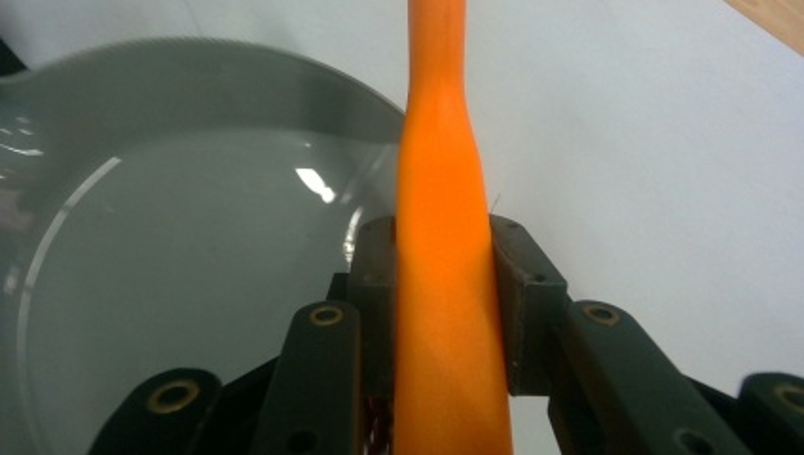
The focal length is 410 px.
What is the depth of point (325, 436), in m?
0.05
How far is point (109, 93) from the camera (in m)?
0.16
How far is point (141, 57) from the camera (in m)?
0.15
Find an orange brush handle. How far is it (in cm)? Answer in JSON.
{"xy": [450, 402], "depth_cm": 7.4}
